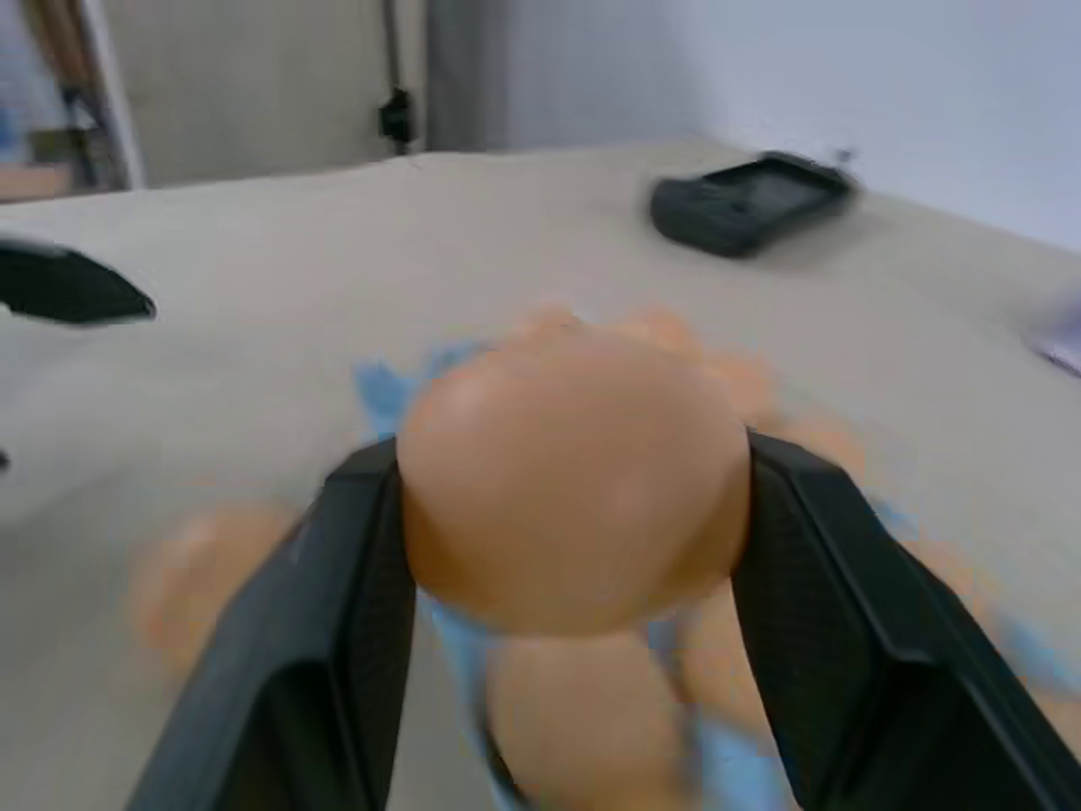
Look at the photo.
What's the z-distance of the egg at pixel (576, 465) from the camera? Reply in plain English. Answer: The camera is separated from the egg at pixel (576, 465) by 7.7 cm.
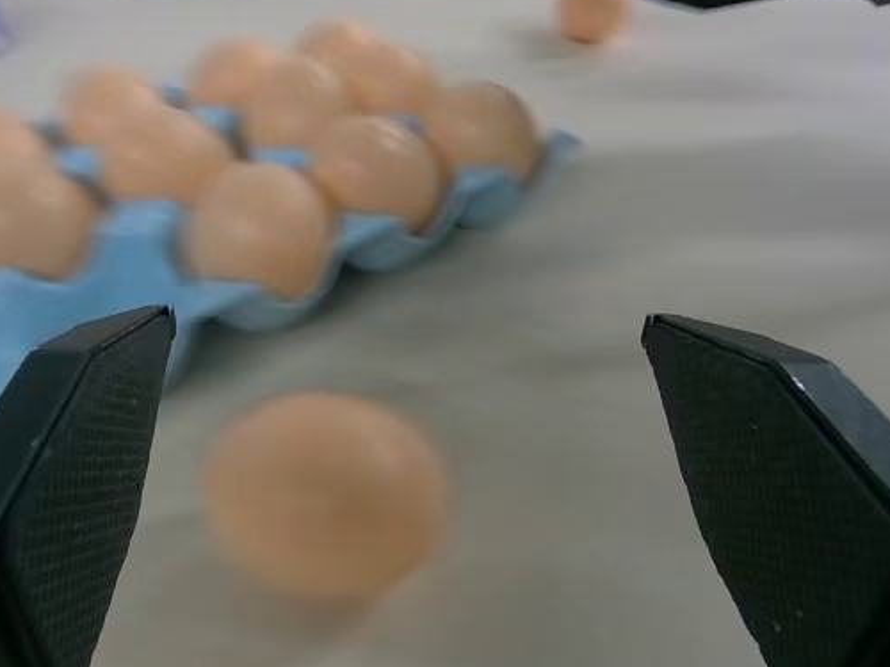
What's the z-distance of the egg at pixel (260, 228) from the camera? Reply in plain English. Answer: The camera is separated from the egg at pixel (260, 228) by 20.4 cm.
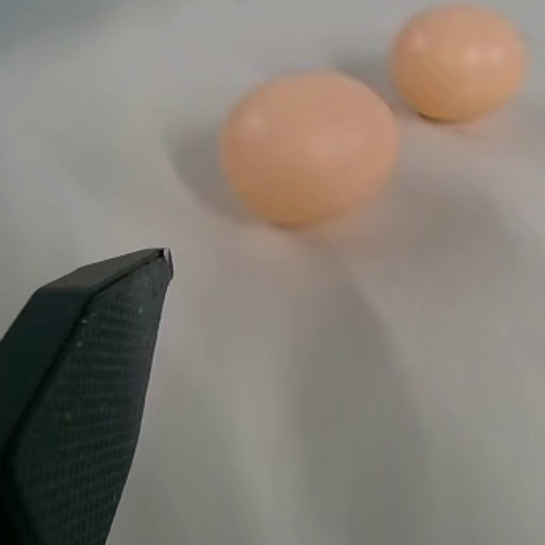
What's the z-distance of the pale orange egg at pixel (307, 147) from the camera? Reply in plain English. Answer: The camera is separated from the pale orange egg at pixel (307, 147) by 16.3 cm.
